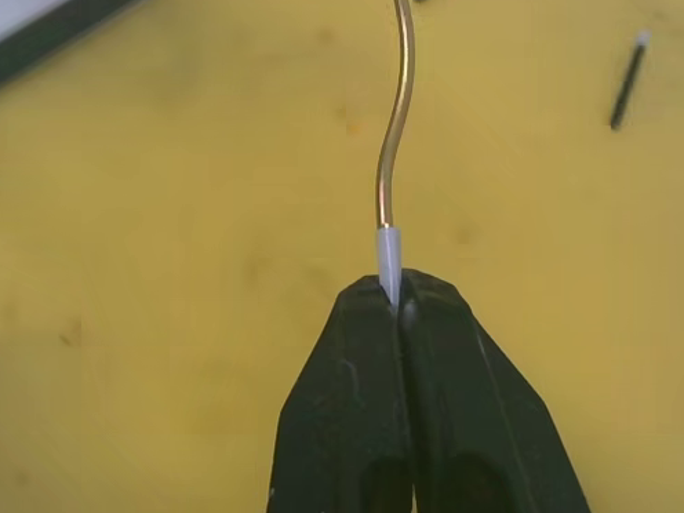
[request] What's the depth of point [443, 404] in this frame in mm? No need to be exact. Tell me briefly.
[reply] Looks like 66 mm.
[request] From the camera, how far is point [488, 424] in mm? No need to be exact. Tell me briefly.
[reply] 64 mm, roughly.
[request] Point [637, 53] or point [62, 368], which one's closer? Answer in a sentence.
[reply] Point [62, 368] is nearer the lens.
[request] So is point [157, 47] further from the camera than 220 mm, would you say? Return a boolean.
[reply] false
